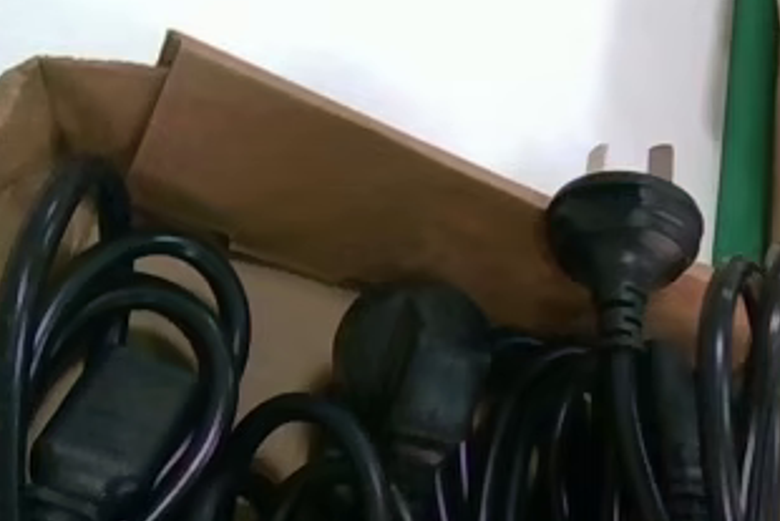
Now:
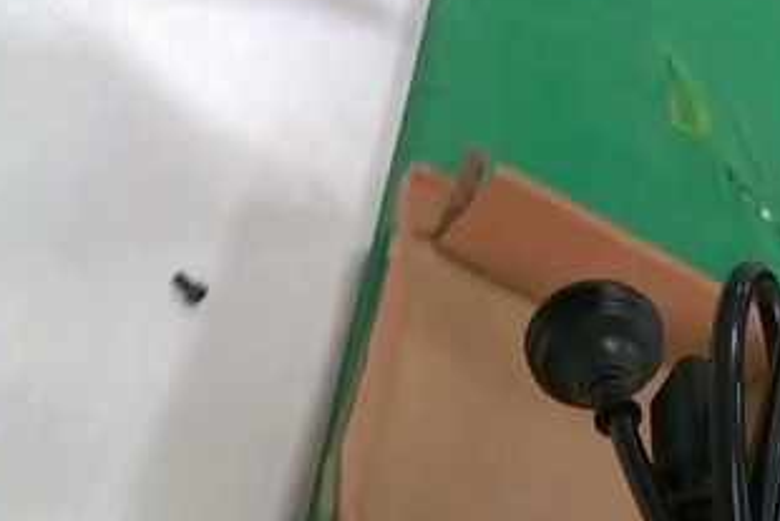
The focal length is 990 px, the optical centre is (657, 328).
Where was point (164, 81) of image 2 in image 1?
out of view
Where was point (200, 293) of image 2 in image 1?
out of view
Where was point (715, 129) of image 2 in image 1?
out of view
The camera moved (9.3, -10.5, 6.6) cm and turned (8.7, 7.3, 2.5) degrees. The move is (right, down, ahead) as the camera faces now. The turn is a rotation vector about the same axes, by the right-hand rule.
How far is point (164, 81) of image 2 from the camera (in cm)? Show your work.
Same point in image 1: out of view, so can't triangulate
Depth by eye ≈ 39.0 cm
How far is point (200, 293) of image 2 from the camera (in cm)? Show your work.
Same point in image 1: out of view, so can't triangulate
Depth by eye ≈ 34.9 cm
